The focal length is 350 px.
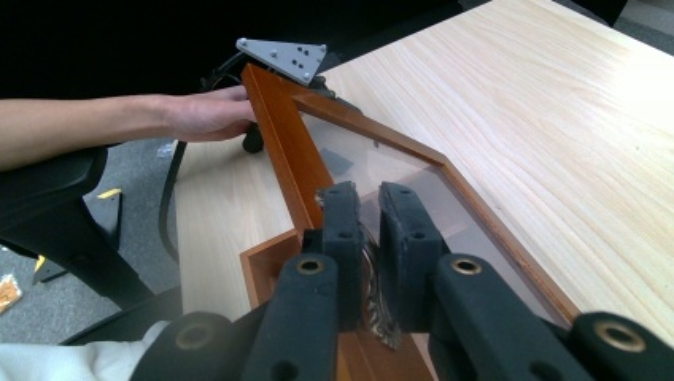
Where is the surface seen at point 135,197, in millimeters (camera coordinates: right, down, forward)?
(-857, 32, 1470)

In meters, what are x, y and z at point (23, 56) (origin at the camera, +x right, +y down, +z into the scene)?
(-0.524, -0.224, 0.575)

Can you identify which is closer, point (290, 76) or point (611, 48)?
point (290, 76)

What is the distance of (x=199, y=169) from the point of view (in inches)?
18.17

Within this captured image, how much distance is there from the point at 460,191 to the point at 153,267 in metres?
1.224

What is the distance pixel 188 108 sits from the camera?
14.19 inches

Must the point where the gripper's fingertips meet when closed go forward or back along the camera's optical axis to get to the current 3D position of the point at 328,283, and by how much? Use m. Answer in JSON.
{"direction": "back", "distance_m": 0.046}

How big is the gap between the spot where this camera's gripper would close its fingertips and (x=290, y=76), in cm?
24.1

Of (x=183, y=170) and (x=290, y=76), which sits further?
(x=183, y=170)

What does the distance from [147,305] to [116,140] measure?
0.880ft

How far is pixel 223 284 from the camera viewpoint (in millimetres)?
347

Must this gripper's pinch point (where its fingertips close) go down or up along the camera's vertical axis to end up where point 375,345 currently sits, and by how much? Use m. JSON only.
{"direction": "down", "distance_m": 0.036}

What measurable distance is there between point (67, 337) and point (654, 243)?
1.479m

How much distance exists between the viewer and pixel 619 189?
0.313 metres

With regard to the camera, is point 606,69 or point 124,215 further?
point 124,215

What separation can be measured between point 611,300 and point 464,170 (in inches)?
6.47

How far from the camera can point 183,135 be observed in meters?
0.385

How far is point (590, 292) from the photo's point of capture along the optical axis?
10.59 inches

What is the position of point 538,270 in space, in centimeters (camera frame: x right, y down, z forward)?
(15.4, 6.2, 26.2)

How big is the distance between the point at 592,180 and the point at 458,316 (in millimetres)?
344

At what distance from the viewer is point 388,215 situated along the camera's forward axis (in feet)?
0.300

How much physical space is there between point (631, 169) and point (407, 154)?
0.215 meters

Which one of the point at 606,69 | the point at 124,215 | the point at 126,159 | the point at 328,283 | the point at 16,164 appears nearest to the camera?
the point at 328,283

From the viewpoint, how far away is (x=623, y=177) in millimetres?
319

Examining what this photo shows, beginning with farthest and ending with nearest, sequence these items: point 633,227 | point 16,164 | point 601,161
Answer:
point 16,164
point 601,161
point 633,227

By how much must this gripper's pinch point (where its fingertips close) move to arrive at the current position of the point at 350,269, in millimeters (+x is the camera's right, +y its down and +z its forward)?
(-6, 12, -32)

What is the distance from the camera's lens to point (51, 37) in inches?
22.81
